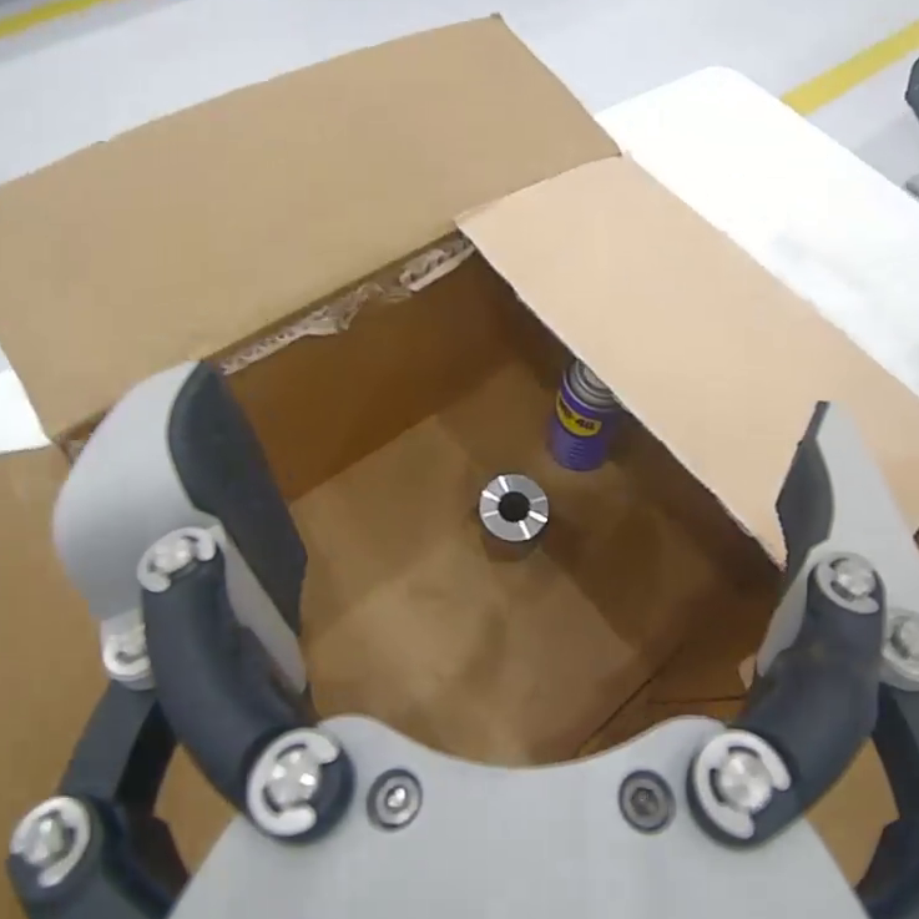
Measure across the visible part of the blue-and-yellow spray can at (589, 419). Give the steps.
Physical span ≈ 3.7 cm
Endpoints: (555, 408), (615, 428)
Span in pixels = √((615 - 555)² + (428 - 408)²) = 63 px
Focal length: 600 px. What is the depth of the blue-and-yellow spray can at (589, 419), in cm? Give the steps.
Depth = focal length · physical span / span in pixels = 600 · 3.7 / 63 = 35.2 cm
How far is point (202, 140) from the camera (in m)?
0.274
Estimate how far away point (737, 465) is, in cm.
23.0
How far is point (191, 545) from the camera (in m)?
0.078
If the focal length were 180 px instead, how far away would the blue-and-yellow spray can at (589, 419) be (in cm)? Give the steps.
Depth = focal length · physical span / span in pixels = 180 · 3.7 / 63 = 10.6 cm
